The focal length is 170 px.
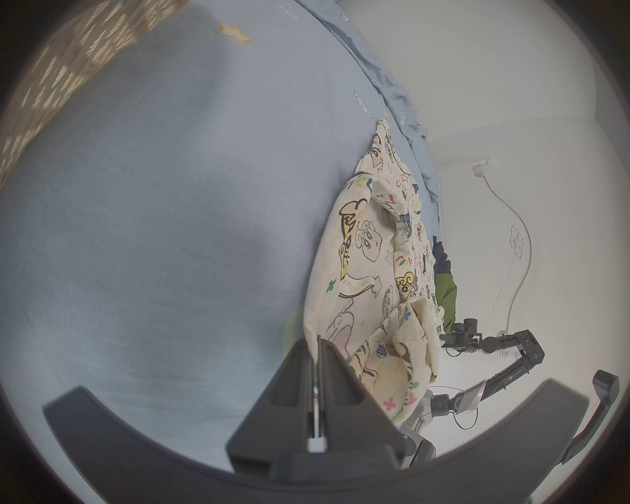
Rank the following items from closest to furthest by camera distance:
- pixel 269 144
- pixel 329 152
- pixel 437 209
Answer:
pixel 269 144 < pixel 329 152 < pixel 437 209

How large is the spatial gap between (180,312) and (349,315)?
10.5 centimetres

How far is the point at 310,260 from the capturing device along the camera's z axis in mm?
101

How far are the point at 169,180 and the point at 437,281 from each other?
0.742 meters

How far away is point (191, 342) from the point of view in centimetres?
5.2

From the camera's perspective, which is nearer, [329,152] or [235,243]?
[235,243]

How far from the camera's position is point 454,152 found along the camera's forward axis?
46.66 inches

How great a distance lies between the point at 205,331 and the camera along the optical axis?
0.057 metres

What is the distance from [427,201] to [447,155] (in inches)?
46.74

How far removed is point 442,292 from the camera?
0.533 metres

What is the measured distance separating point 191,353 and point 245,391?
3.4 cm

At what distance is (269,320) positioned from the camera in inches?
3.09

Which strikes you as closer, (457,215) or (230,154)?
(230,154)

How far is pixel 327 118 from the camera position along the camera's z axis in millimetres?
137

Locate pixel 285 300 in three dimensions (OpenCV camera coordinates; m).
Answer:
(-0.015, 0.025, 0.087)

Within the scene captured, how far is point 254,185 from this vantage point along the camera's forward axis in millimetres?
79

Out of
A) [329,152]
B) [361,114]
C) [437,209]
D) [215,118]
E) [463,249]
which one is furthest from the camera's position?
[437,209]

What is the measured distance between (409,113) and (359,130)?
559mm

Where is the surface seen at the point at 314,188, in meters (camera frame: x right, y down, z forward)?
(-0.001, -0.043, 0.111)

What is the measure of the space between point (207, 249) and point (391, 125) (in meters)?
0.531

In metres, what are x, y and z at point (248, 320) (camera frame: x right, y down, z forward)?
(-0.030, 0.031, 0.071)

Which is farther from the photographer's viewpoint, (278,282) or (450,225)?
(450,225)

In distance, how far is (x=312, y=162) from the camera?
0.112 m
